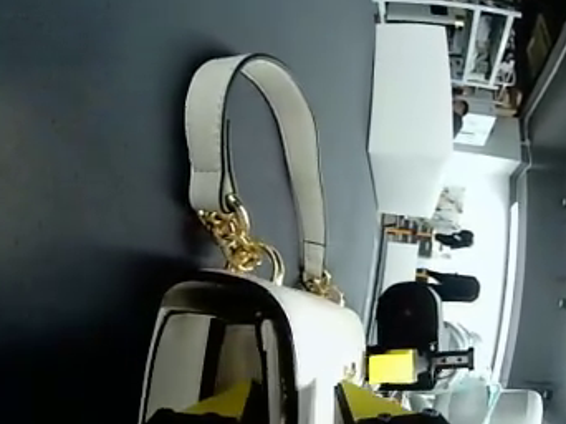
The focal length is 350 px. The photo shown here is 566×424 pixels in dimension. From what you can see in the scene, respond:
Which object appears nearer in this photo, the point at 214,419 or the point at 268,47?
the point at 214,419

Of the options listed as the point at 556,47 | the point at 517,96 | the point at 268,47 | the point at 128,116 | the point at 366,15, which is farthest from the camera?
the point at 517,96

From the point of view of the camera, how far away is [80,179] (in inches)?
3.22

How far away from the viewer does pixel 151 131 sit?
10.7 centimetres

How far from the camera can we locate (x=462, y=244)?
449.3 centimetres

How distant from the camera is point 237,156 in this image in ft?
0.540

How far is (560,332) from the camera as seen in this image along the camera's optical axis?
3.298 m

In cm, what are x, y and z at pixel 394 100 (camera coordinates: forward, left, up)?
(60.5, -20.2, 21.2)

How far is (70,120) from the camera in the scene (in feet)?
0.251

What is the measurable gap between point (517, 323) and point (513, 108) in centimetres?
328.4

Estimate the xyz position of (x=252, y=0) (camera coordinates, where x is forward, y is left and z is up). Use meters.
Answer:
(0.161, 0.017, 0.112)

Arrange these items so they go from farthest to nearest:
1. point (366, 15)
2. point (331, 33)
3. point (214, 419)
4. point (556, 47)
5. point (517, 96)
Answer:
point (517, 96) > point (556, 47) > point (366, 15) > point (331, 33) > point (214, 419)

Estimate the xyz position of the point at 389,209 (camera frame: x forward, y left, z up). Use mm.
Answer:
(827, -258, 10)

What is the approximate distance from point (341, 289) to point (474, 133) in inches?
204.16

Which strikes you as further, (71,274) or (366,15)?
(366,15)

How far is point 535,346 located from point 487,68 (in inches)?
150.10

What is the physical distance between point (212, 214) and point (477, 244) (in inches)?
226.36

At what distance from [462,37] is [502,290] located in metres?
3.782

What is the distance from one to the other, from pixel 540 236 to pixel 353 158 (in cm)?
517.1

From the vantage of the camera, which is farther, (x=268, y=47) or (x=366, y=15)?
(x=366, y=15)

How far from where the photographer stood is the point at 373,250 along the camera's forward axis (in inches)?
33.13

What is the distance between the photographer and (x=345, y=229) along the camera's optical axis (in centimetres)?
45.0

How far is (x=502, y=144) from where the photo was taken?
15.439 feet
